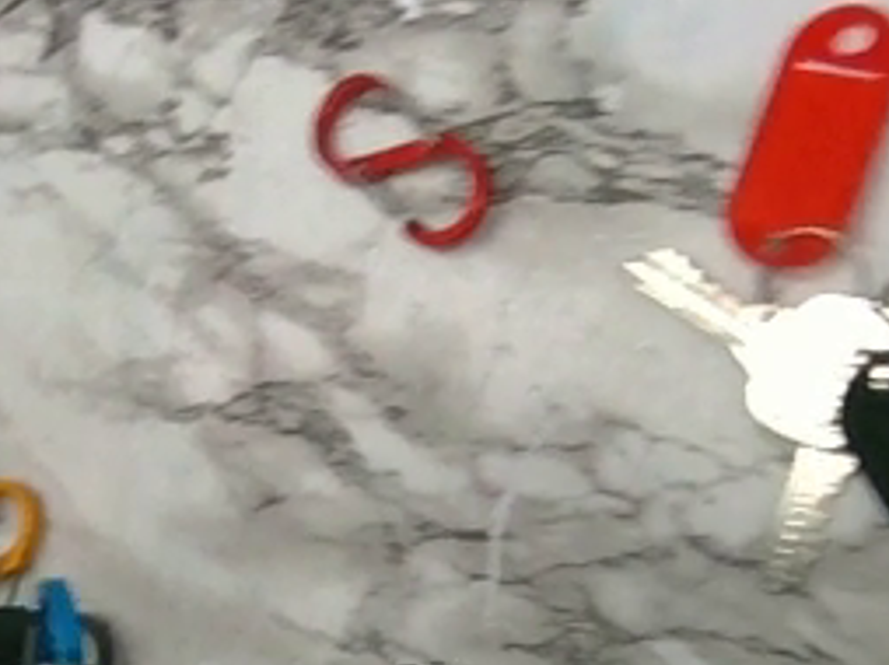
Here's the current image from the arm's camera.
Q1. What horizontal direction, left or right, takes the red-tagged key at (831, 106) to the red clip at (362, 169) in this picture?
A1. left

Q2. Is the width of the red-tagged key smaller than 1 cm?
A2. No

